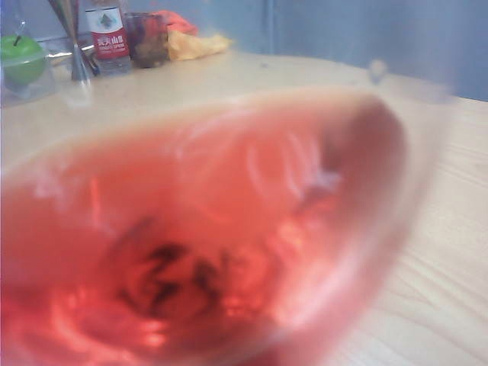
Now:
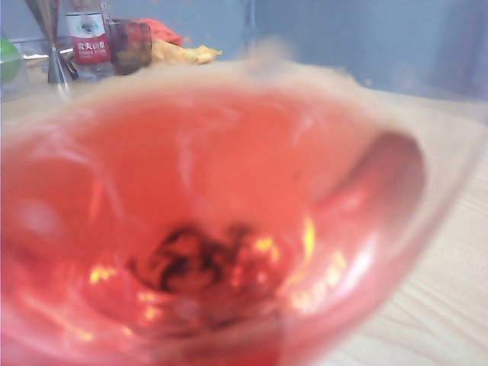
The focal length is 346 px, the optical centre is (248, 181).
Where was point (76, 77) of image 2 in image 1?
[98, 72]
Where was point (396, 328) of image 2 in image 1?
[397, 300]
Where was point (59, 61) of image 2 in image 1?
[82, 58]
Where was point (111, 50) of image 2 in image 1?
[129, 44]
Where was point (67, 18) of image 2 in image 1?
[87, 14]
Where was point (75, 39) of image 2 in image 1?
[95, 34]
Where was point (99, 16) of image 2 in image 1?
[117, 10]
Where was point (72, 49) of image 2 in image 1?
[92, 46]
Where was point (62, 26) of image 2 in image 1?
[82, 22]
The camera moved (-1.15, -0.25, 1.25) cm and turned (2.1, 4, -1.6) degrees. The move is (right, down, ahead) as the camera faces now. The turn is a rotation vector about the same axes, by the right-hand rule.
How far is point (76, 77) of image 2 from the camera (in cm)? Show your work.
Same point in image 1: (98, 72)
Lens distortion: small
Without the rotation = (98, 72) rotated by (-2.1, -4, 1.6) degrees = (73, 78)
Shift in x = 73 - 76 = -3 px, too small to triangulate
Estimated depth ≈ 62.6 cm
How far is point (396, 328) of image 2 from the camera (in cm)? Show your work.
Same point in image 1: (397, 300)
Lens distortion: small
Without the rotation = (397, 300) rotated by (-2.1, -4, 1.6) degrees = (367, 315)
Shift in x = 367 - 396 = -29 px
Pixels from centre = 367 - 248 = 119 px
Depth = (focal length * move right - pixels from centre * move ahead) / shift = (346 * (-1.15) - 119 * 1.25) / (-29) = (-397.9 - 148.75) / (-29) = -546.65 / (-29) = 18.8 cm
